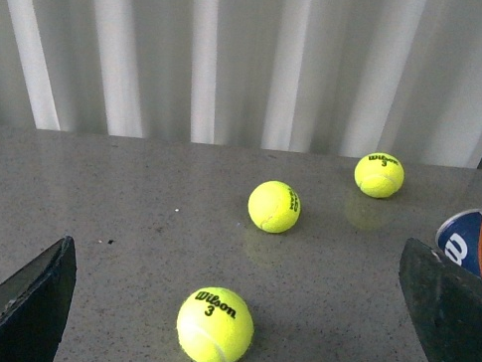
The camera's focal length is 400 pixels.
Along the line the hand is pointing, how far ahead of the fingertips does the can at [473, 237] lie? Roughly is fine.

0.24 metres

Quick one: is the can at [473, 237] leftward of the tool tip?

no

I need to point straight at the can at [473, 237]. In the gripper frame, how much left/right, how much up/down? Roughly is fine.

right 0.27 metres, down 0.19 metres

